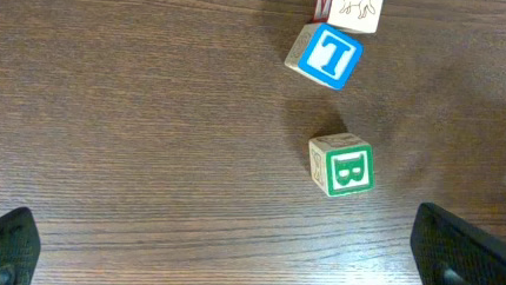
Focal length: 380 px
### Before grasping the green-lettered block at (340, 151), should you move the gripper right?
yep

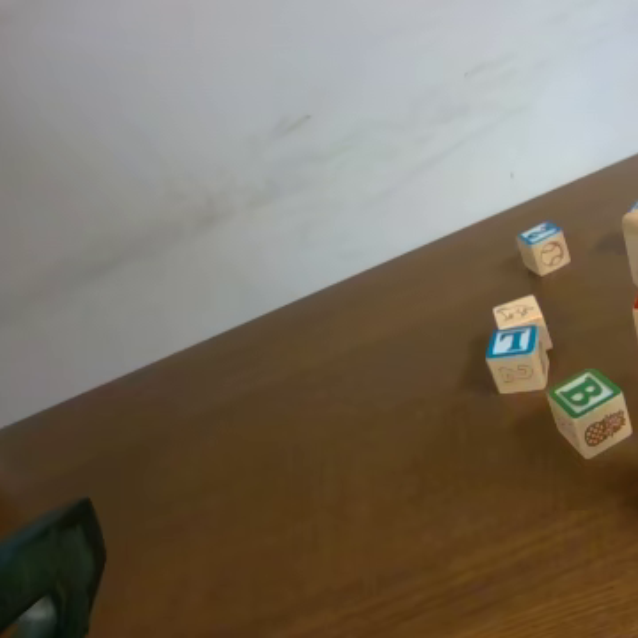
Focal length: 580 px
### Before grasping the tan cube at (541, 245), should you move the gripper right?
yep

